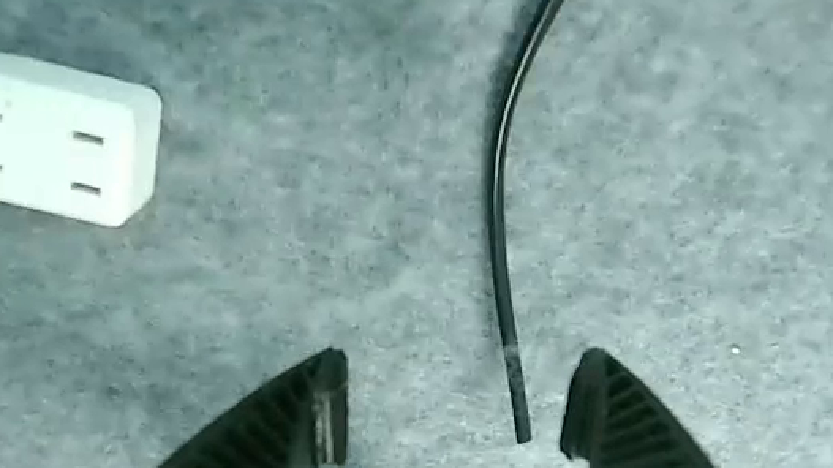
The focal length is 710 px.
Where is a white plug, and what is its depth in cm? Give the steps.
Pixel: (41, 136)
Endpoints: (7, 203), (40, 61)
Size in pixels = √((40 − 7)² + (203 − 61)²) = 146 px
Physical size ≈ 3.2 cm
Depth = focal length × physical size ÷ size in pixels = 710 × 3.2 ÷ 146 = 15.6 cm
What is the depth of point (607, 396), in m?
0.112
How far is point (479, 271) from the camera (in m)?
0.186
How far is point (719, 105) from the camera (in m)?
0.169
